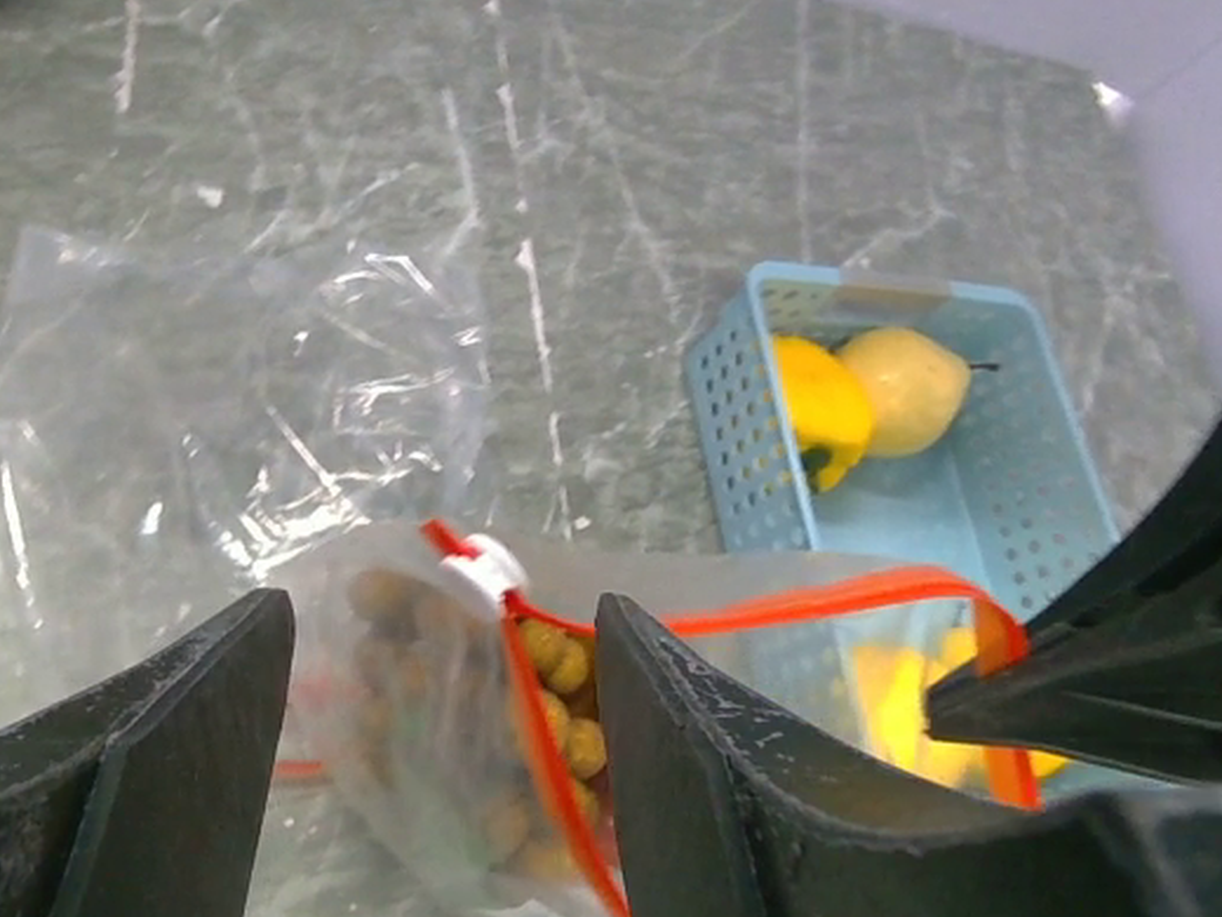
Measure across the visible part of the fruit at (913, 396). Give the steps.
True size ≈ 6.9 cm
Edges: (892, 329), (929, 445)
Apparent size = √((929 - 892)² + (445 - 329)²) = 122 px
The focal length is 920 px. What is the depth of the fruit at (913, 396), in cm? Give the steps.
Depth = focal length · true size / apparent size = 920 · 6.9 / 122 = 52.0 cm
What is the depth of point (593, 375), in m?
0.523
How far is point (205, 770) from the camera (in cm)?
10.5
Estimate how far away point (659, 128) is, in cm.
61.4
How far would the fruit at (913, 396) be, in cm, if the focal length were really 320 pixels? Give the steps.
Depth = focal length · true size / apparent size = 320 · 6.9 / 122 = 18.1 cm
